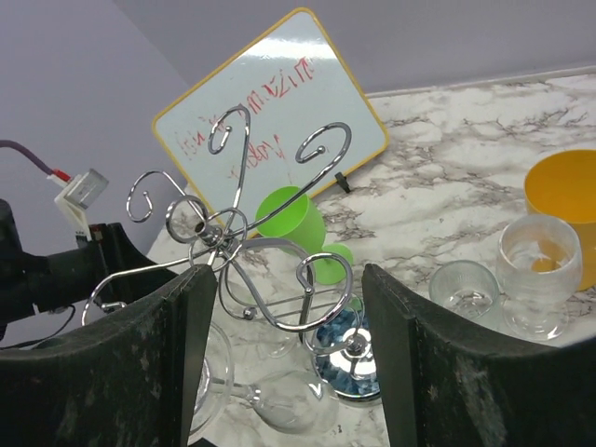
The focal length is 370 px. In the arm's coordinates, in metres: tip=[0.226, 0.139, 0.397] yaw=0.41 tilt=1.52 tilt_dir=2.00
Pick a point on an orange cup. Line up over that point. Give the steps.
Orange cup: at (560, 186)
Going straight down, the gripper lands at: (448, 419)
Offset right in the image ≈ 0.175 m
Offset up in the image ≈ 0.174 m
Image right, in the arm's axes = (cos(yaw), sin(yaw)) = (cos(0.41), sin(0.41)) = (0.917, 0.399)
Image up, in the arm's axes = (-sin(yaw), cos(yaw)) = (-0.399, 0.917)
Move = offset right × image right + offset up × image up = 0.175 × (0.917, 0.399) + 0.174 × (-0.399, 0.917) = (0.091, 0.229) m
Target = tip + move = (0.226, 0.139) + (0.091, 0.229) = (0.317, 0.368) m
Length of the move = √(0.091² + 0.229²) = 0.246 m
Lined up before moving (within 0.02 m)? 0.246 ≥ 0.02, so no
